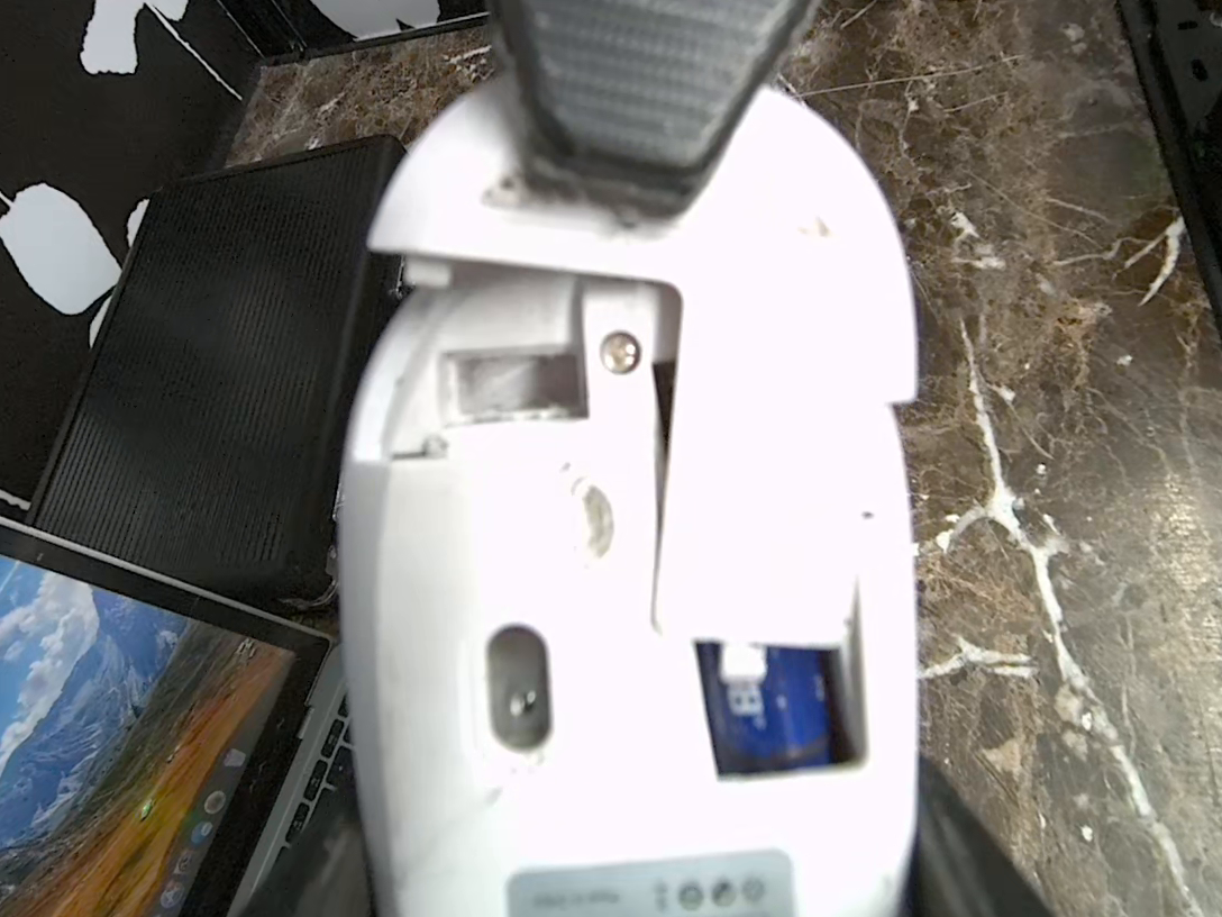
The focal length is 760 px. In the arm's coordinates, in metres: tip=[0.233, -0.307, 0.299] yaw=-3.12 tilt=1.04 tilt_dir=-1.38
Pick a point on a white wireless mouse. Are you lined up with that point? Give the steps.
White wireless mouse: pixel (612, 545)
Going straight down, the gripper lands at: (644, 787)
Error right in the image ≈ 0.007 m, ignoring height (the point only appears left of the landing spot because of the viewpoint)
Error up in the image ≈ 0.017 m
Image right, in the arm's axes = (cos(yaw), sin(yaw)) = (cos(-3.12), sin(-3.12)) = (-1.000, -0.022)
Image up, in the arm's axes = (-sin(yaw), cos(yaw)) = (0.022, -1.000)
Move = error right × image right + error up × image up = 0.007 × (-1.000, -0.022) + 0.017 × (0.022, -1.000) = (-0.007, -0.017) m
Target = tip + move = (0.233, -0.307) + (-0.007, -0.017) = (0.226, -0.324) m
Length of the move = √((-0.007)² + (-0.017)²) = 0.018 m
Lined up (within 0.02 m)? 0.018 < 0.02, so yes
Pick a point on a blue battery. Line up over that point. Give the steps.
Blue battery: pixel (774, 710)
Going straight down, the gripper lands at: (644, 787)
Error right in the image ≈ 0.020 m
Error up in the image ≈ 0.005 m
Image right, in the arm's axes = (cos(yaw), sin(yaw)) = (cos(-3.12), sin(-3.12)) = (-1.000, -0.022)
Image up, in the arm's axes = (-sin(yaw), cos(yaw)) = (0.022, -1.000)
Move = error right × image right + error up × image up = 0.020 × (-1.000, -0.022) + 0.005 × (0.022, -1.000) = (-0.020, -0.005) m
Target = tip + move = (0.233, -0.307) + (-0.020, -0.005) = (0.213, -0.312) m
Length of the move = √((-0.020)² + (-0.005)²) = 0.021 m
Already lined up (within 0.02 m)? 0.021 ≥ 0.02, so no
